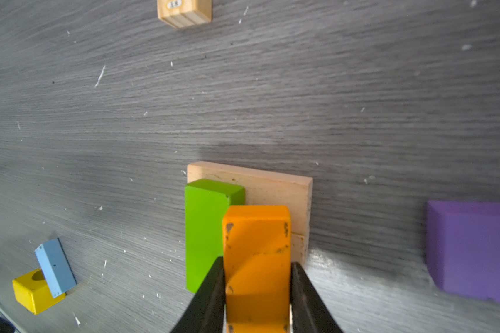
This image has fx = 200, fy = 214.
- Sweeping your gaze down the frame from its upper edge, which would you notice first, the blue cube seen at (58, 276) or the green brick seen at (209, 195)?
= the green brick
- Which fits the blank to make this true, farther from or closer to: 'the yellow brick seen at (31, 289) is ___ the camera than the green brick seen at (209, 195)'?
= farther from
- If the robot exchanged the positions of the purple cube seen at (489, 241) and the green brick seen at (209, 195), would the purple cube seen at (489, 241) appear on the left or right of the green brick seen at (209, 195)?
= left
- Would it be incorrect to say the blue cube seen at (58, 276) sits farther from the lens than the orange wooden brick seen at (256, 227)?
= no
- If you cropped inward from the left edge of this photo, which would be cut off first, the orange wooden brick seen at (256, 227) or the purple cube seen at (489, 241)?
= the orange wooden brick
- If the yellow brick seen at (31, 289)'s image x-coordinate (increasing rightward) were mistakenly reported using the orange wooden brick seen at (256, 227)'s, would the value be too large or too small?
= too large
